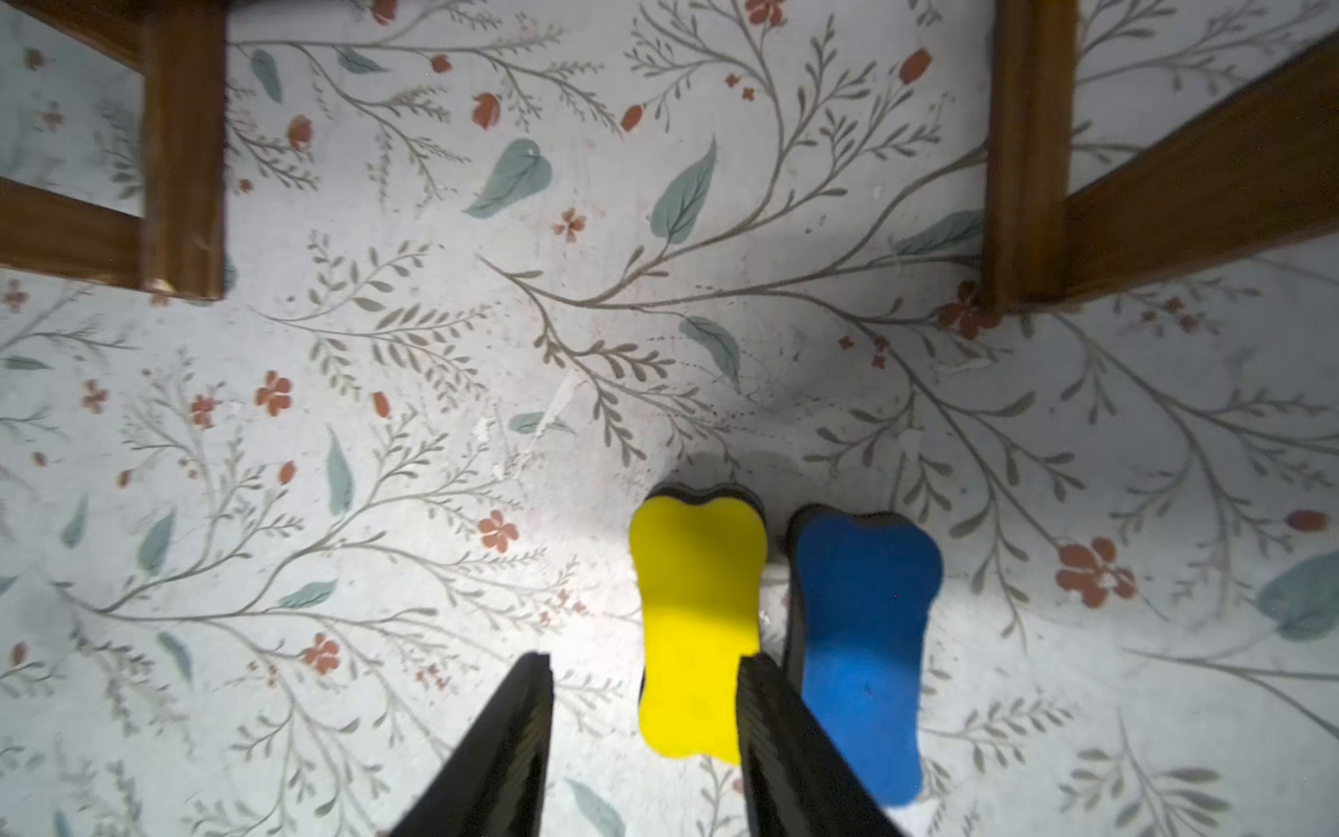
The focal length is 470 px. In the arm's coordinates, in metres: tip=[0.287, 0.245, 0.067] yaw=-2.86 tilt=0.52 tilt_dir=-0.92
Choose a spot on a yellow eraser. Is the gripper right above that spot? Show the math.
Yellow eraser: at (692, 616)
Spot straight below the gripper: (679, 602)
Offset right in the picture ≈ 0.004 m
Offset up in the picture ≈ -0.003 m
Picture right, in the arm's axes = (cos(yaw), sin(yaw)) = (cos(-2.86), sin(-2.86)) = (-0.961, -0.278)
Picture up, in the arm's axes = (-sin(yaw), cos(yaw)) = (0.278, -0.961)
Move = offset right × picture right + offset up × picture up = 0.004 × (-0.961, -0.278) + (-0.003) × (0.278, -0.961) = (-0.005, 0.002) m
Target = tip + move = (0.287, 0.245) + (-0.005, 0.002) = (0.282, 0.247) m
Length of the move = √((-0.005)² + 0.002²) = 0.005 m
Lined up (within 0.02 m)? 0.005 < 0.02, so yes
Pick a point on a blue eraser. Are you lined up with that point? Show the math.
Blue eraser: at (862, 639)
Spot straight below the gripper: (679, 602)
Offset right in the picture ≈ 0.050 m
Offset up in the picture ≈ -0.005 m
Picture right, in the arm's axes = (cos(yaw), sin(yaw)) = (cos(-2.86), sin(-2.86)) = (-0.961, -0.278)
Picture up, in the arm's axes = (-sin(yaw), cos(yaw)) = (0.278, -0.961)
Move = offset right × picture right + offset up × picture up = 0.050 × (-0.961, -0.278) + (-0.005) × (0.278, -0.961) = (-0.049, -0.009) m
Target = tip + move = (0.287, 0.245) + (-0.049, -0.009) = (0.238, 0.236) m
Length of the move = √((-0.049)² + (-0.009)²) = 0.050 m
Lined up (within 0.02 m)? 0.050 ≥ 0.02, so no
